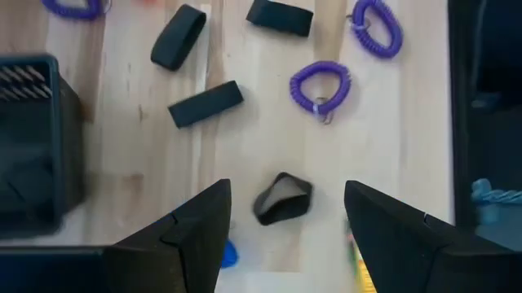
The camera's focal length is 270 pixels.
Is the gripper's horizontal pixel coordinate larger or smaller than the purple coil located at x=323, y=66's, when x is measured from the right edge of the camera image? larger
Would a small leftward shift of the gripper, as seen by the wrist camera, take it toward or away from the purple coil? away from
